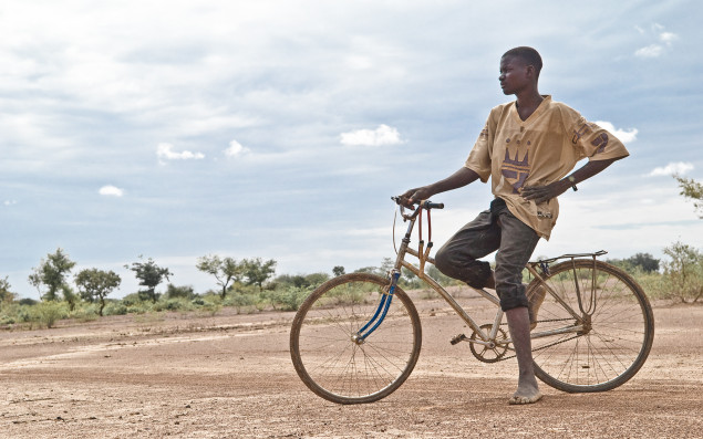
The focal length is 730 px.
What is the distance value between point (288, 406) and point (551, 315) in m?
2.29

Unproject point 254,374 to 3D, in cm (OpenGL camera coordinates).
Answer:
(-106, -168, -789)

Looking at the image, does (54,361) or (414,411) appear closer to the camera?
(414,411)

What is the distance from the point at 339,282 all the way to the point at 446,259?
2.62ft

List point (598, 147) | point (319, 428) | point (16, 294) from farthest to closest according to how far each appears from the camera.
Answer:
1. point (16, 294)
2. point (598, 147)
3. point (319, 428)

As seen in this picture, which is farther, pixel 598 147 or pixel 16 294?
pixel 16 294

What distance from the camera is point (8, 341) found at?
1853 centimetres

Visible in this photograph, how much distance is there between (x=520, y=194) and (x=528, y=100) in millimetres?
691

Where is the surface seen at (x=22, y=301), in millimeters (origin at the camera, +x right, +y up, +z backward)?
(-33439, -8332, -73812)

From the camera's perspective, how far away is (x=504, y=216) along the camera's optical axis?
17.0 ft

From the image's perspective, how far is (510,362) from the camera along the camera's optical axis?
836 cm

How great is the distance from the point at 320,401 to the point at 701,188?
1658cm

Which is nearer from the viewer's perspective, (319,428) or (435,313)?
(319,428)

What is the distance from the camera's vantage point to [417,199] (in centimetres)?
538

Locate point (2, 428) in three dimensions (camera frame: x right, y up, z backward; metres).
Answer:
(-2.42, -1.45, -5.04)

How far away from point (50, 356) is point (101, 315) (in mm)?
19847

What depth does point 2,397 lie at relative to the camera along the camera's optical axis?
6773 mm

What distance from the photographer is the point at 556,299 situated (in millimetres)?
5605

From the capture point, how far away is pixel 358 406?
5.12 meters

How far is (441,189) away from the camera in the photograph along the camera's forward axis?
18.0ft

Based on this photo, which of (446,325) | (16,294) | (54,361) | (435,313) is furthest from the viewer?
(16,294)

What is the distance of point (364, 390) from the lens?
560cm

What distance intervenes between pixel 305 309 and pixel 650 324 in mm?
2724
